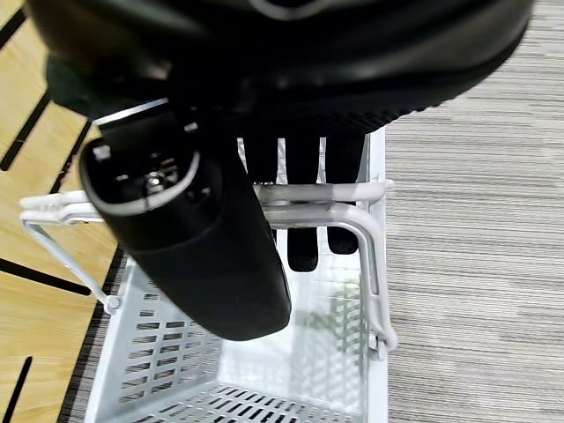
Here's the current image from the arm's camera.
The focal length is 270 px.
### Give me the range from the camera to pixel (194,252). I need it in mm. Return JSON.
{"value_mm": 63}

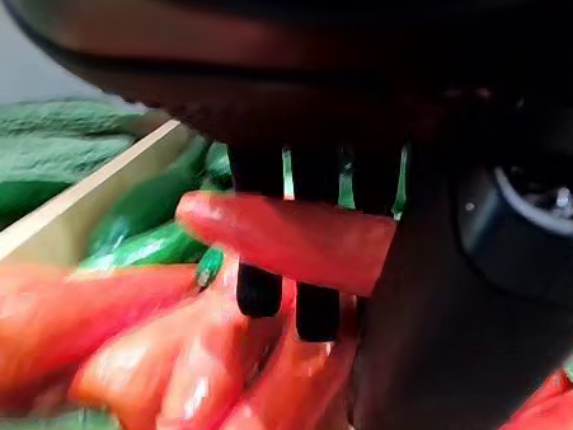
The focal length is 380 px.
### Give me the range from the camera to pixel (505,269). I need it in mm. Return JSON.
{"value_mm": 49}

